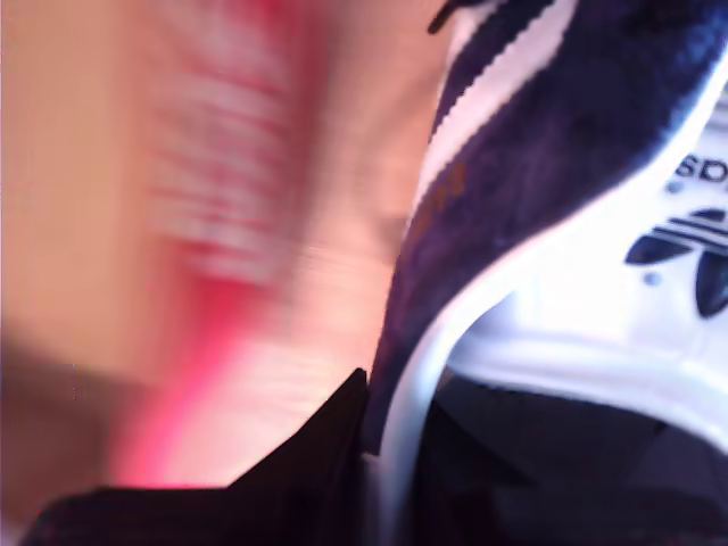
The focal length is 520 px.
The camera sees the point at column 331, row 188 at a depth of 7.6 inches.
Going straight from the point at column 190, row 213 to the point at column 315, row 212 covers 2.0 inches.
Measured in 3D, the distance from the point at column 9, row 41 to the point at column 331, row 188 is 5.6 inches.
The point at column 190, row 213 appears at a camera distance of 8.1 inches.
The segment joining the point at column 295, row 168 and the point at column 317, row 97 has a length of 1.1 inches.
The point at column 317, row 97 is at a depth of 7.2 inches.
